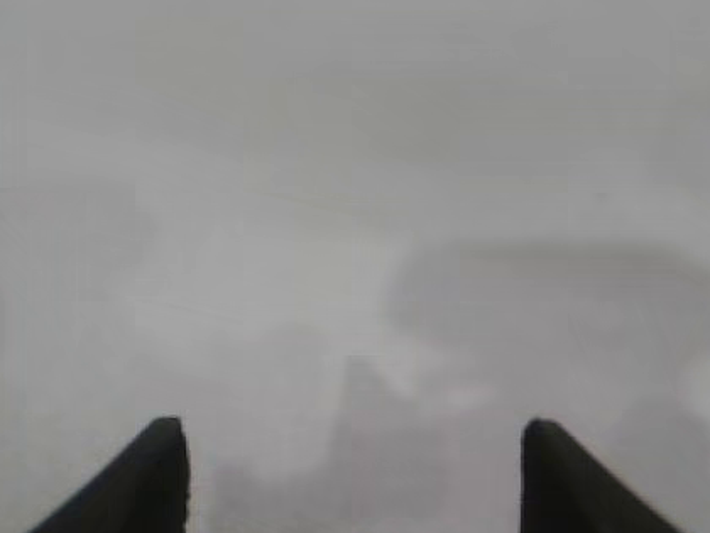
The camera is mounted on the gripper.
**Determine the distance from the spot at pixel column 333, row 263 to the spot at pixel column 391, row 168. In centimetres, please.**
3 cm

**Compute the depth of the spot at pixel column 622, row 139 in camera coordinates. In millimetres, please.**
228 mm

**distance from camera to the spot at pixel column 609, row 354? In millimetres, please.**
220 mm

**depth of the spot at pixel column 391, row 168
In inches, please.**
10 in

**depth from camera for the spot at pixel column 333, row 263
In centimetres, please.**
24 cm

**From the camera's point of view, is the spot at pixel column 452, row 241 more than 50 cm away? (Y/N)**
N

